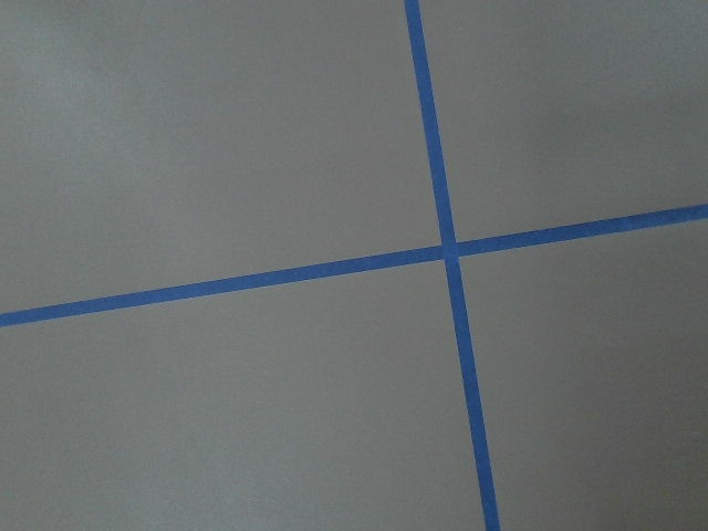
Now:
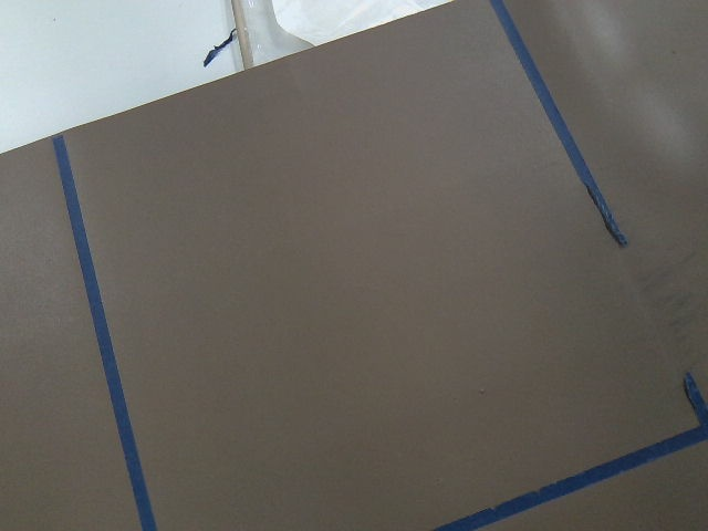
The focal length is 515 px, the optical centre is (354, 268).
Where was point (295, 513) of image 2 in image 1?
[585, 163]
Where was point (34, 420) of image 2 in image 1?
[317, 30]
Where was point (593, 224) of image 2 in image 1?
out of view
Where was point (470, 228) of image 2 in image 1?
out of view
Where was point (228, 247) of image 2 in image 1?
out of view
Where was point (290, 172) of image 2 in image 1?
out of view
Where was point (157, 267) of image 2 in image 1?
out of view
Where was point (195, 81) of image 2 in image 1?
out of view
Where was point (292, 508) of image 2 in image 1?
[582, 157]
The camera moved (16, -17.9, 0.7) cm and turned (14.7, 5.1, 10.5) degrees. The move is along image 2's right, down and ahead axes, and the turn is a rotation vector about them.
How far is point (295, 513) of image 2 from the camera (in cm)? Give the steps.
Same point in image 1: (585, 163)
Lens distortion: small
Without the rotation = (585, 163) rotated by (-14.7, -5.1, -10.5) degrees = (517, 263)
Shift in y = 263 - 513 = -250 px
Pixels from centre = 263 - 268 = -5 px
Depth = (focal length * move down - pixels from centre * move ahead) / shift = (515 * (-17.9) - (-5) * 0.7) / (-250) = (-9218.5 - (-3.5)) / (-250) = -9215 / (-250) = 36.9 cm
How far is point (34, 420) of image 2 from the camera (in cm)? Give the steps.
Same point in image 1: (317, 30)
Lens distortion: small
Without the rotation = (317, 30) rotated by (-14.7, -5.1, -10.5) degrees = (247, 187)
Shift in y = 187 - 420 = -233 px
Pixels from centre = 187 - 268 = -81 px
Depth = (focal length * move down - pixels from centre * move ahead) / shift = (515 * (-17.9) - (-81) * 0.7) / (-233) = (-9218.5 - (-56.7)) / (-233) = -9161.8 / (-233) = 39.3 cm
